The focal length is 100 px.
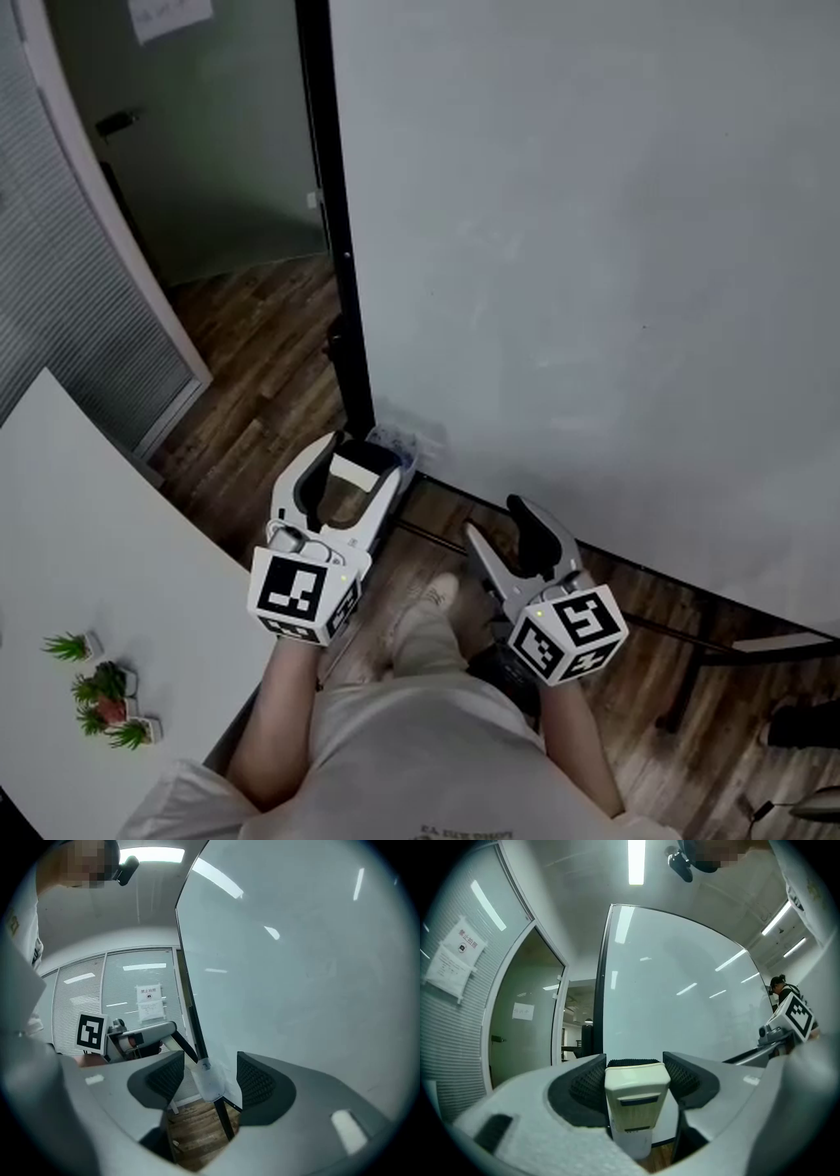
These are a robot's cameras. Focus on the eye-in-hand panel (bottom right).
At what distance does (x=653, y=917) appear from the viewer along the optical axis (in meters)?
0.345

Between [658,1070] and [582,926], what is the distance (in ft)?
7.848

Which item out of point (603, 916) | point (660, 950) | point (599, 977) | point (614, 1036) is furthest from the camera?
point (603, 916)

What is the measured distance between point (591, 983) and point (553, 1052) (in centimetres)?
128.0

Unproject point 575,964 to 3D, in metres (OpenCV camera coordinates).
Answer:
(-1.086, -0.818, 1.671)

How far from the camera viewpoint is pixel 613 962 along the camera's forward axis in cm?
23.7

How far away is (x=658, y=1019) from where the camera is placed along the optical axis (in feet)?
0.688

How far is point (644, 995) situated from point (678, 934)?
324 mm

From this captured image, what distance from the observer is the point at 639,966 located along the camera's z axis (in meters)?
0.244

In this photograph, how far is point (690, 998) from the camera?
23.6 centimetres

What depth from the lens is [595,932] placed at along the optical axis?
1.677 meters

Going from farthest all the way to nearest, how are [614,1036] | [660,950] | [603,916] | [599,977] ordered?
[603,916]
[660,950]
[599,977]
[614,1036]

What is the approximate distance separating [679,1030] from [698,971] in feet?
0.688

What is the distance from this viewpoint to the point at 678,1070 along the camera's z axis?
0.212ft

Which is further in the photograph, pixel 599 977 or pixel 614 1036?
pixel 599 977

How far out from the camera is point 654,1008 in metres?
0.216

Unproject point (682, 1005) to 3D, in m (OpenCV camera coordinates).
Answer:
(0.125, -0.003, 0.228)

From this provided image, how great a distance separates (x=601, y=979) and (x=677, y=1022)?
7.96 inches

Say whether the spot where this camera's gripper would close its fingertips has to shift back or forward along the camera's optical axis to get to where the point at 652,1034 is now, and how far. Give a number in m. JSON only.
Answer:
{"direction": "forward", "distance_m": 0.088}

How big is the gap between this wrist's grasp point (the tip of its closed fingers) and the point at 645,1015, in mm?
107

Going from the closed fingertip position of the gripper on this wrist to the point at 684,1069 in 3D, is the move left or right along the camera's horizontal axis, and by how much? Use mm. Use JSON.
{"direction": "right", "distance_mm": 30}

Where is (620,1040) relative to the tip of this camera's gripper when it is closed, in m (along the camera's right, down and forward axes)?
(-0.029, 0.013, 0.076)

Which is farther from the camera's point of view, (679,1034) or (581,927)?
(581,927)

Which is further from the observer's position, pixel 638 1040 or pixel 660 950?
pixel 660 950

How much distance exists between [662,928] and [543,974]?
1.516m

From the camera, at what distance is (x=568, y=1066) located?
57 millimetres

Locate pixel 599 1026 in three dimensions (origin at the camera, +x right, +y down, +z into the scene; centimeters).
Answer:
(-6.4, 3.9, 18.6)
